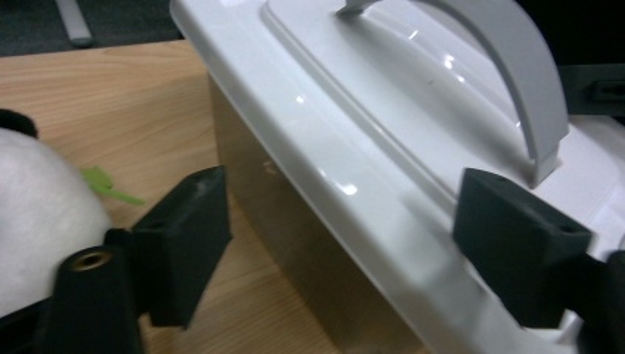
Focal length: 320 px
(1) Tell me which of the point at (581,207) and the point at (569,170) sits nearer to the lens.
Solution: the point at (581,207)
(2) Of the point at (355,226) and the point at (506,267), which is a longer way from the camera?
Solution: the point at (355,226)
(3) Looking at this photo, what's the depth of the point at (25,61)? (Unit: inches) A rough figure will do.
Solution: 11 in
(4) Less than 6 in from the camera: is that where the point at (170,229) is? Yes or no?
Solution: yes
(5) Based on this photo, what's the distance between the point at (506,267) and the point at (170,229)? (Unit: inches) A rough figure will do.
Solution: 3 in
